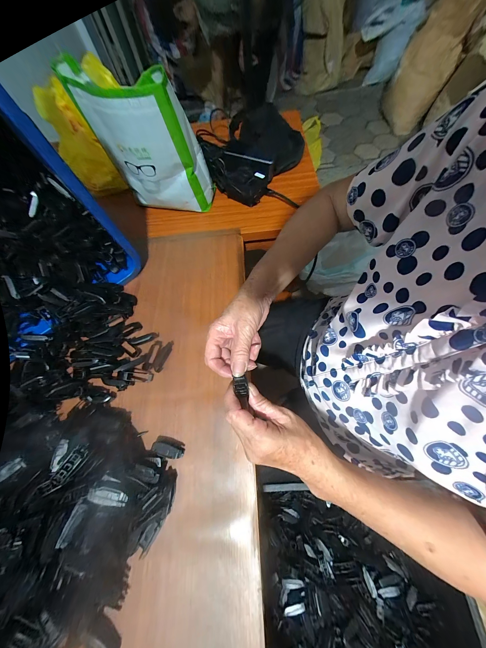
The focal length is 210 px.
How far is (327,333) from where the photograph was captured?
35.1 cm

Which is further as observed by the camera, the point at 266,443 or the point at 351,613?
the point at 351,613

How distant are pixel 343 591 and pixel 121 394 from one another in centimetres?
71.2

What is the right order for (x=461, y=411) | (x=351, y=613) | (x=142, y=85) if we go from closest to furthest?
(x=461, y=411)
(x=142, y=85)
(x=351, y=613)

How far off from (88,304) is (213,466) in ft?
1.221

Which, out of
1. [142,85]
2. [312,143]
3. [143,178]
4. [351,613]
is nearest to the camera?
[142,85]

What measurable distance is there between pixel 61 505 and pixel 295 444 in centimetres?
32.4

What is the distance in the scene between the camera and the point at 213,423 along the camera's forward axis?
0.347 meters

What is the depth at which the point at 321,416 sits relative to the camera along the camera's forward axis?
1.310ft

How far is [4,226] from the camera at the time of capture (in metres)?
0.386

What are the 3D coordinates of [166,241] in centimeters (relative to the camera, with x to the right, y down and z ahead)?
(-18.6, -20.0, 52.0)

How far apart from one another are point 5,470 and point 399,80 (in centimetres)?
296.8

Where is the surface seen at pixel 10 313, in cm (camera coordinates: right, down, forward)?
(-43.9, -2.0, 40.6)

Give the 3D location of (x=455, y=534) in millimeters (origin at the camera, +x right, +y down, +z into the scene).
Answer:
(210, 208, 212)

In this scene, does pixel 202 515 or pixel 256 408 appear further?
pixel 202 515

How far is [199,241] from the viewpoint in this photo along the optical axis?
0.505 metres

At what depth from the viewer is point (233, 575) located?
0.279 meters

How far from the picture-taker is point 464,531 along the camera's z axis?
8.48 inches

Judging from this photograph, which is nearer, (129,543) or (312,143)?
(129,543)

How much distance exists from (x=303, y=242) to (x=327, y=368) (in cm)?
19.9

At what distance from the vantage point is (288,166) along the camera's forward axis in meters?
0.583

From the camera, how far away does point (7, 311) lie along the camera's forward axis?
40.4cm

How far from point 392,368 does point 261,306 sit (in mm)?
165
